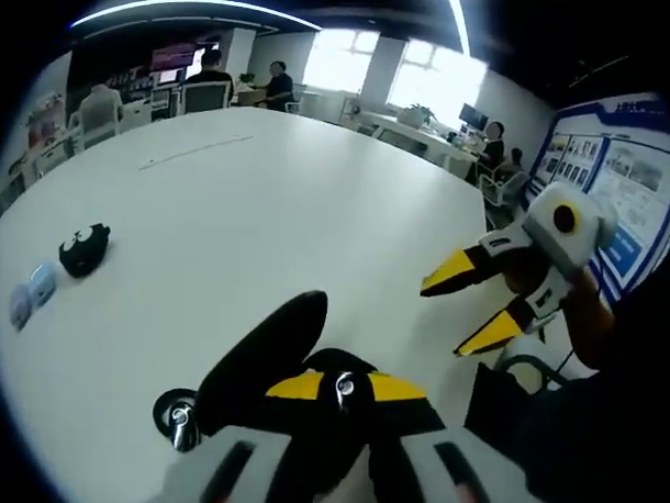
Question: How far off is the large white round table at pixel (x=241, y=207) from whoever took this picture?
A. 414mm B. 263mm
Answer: B

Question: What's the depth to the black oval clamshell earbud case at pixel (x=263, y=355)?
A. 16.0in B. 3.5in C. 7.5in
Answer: B

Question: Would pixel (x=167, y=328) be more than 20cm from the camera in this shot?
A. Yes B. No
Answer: B

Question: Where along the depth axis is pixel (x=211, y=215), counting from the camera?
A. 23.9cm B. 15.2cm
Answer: A

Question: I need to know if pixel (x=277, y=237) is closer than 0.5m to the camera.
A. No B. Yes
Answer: B

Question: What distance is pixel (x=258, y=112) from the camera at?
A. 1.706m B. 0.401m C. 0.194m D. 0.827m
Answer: D

